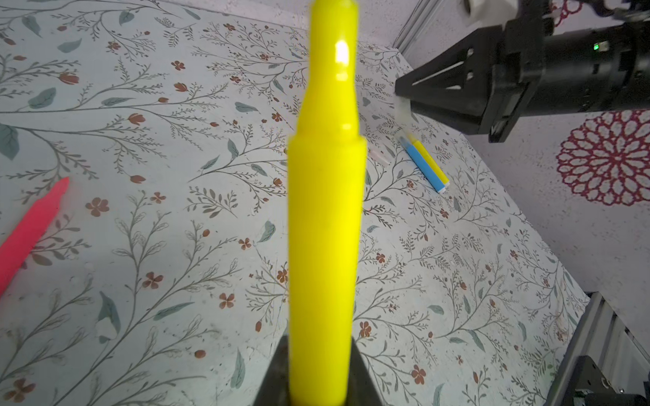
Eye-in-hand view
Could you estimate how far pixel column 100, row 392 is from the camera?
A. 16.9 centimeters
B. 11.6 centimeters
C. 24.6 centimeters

A

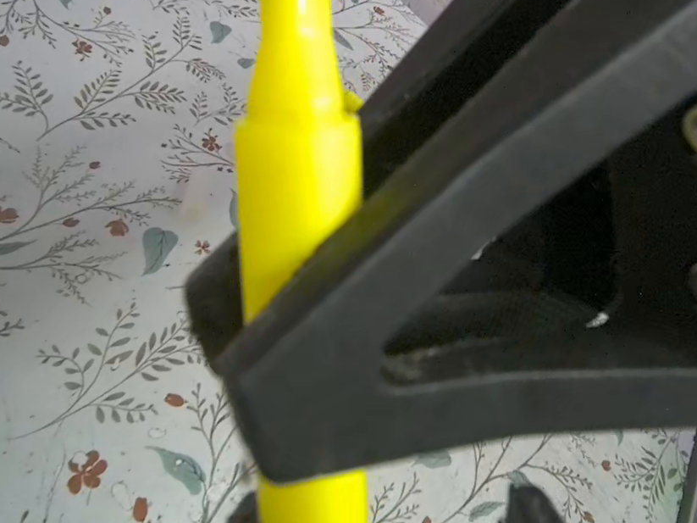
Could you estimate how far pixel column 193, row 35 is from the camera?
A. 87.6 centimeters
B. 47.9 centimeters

B

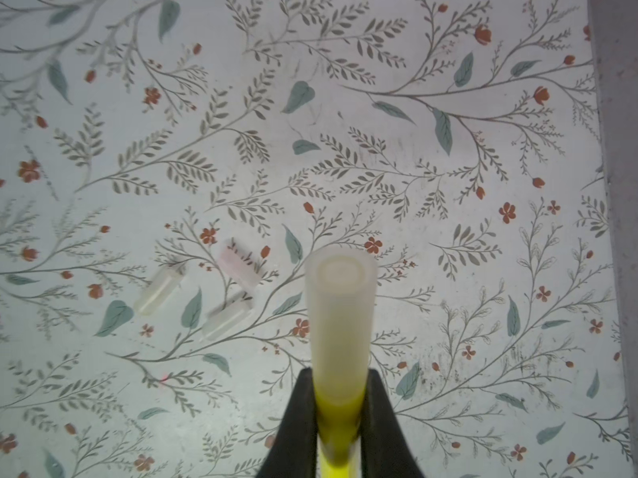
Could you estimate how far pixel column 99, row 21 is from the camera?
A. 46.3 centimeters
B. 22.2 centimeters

B

